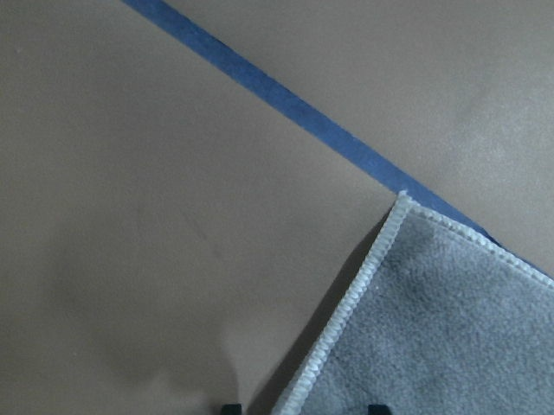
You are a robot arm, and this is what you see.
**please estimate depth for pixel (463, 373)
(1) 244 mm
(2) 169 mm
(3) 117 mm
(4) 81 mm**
(2)

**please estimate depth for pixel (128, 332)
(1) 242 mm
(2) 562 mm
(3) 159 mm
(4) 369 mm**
(3)

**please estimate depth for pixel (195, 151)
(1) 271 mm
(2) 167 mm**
(2)

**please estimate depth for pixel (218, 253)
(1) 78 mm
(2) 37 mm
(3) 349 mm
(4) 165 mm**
(4)

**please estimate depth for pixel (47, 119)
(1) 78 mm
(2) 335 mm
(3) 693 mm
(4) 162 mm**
(4)

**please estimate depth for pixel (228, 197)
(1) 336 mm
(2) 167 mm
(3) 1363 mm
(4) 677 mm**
(2)

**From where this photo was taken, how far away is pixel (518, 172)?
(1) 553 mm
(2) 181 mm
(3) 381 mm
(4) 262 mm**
(2)

